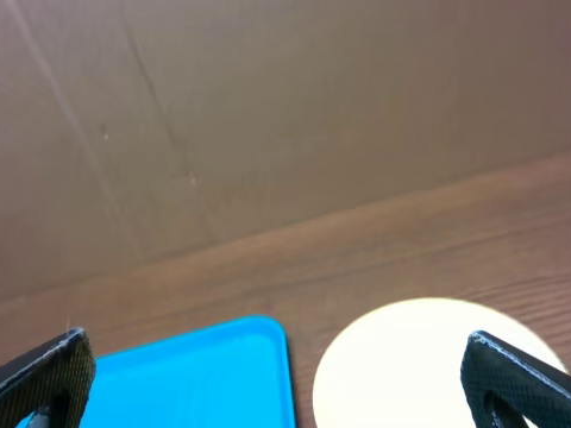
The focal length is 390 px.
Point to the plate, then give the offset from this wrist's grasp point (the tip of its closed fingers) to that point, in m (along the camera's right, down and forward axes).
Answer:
(411, 356), offset (0.113, 0.091, 0.249)

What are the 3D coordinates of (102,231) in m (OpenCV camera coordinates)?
(-0.318, 0.030, 0.663)

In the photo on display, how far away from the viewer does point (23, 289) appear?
718 mm

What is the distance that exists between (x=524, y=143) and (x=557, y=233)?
207 mm

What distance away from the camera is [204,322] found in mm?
487

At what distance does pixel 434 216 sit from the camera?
1.787 ft

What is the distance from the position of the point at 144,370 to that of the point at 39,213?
379 mm

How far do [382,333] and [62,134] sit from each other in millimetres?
547

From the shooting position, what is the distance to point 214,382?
392 mm

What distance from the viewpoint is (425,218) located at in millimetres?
549

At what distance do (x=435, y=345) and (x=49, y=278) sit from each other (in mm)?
679

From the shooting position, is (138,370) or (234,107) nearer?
(138,370)

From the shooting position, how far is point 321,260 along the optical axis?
0.531 m

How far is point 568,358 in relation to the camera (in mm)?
312

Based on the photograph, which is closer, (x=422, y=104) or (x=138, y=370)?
(x=138, y=370)

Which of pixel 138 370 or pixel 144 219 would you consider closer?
pixel 138 370

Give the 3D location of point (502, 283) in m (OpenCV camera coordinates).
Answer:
(0.223, 0.072, 0.401)

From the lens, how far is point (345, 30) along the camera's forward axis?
527 mm
